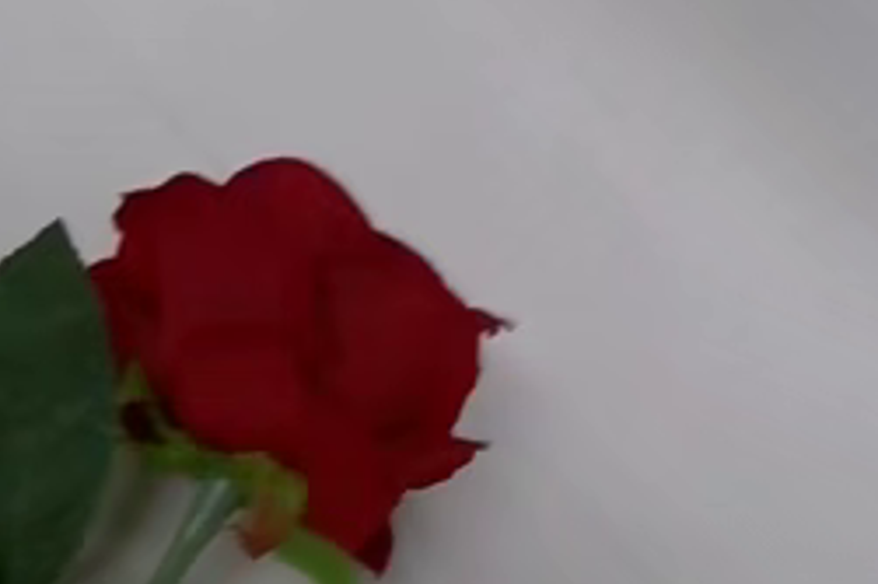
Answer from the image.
- From this photo, how wide is the red flower at [281, 309]?
- Approximately 5.5 cm.
- From end to end, how long is the red flower at [281, 309]?
- Approximately 8.7 cm.
- Compute the depth of the red flower at [281, 309] in camera coordinates.
- Approximately 25.9 cm.
